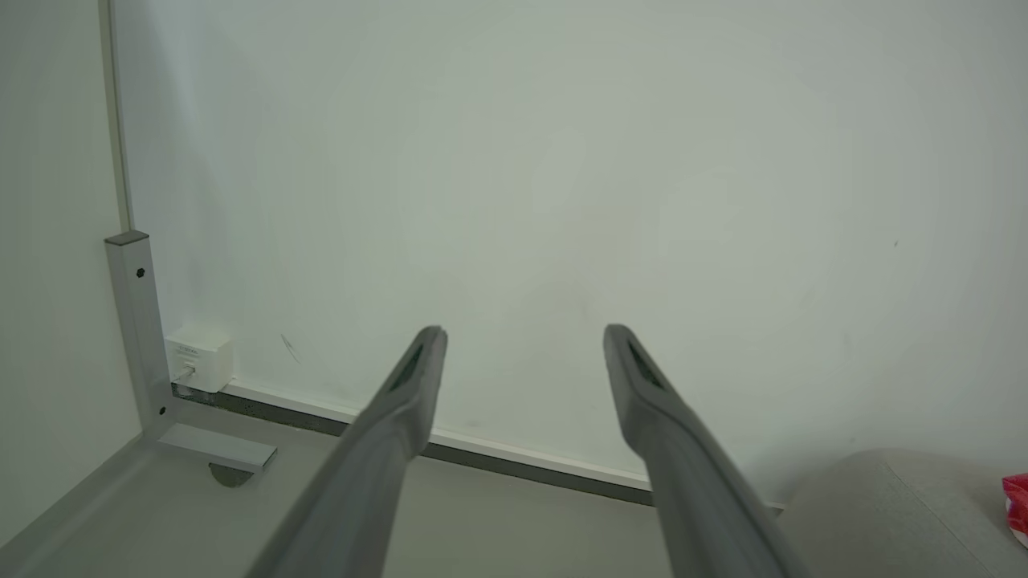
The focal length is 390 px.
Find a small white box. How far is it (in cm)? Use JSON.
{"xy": [197, 346], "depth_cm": 63.6}
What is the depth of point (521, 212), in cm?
56.6
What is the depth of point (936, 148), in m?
0.497
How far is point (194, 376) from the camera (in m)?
0.653
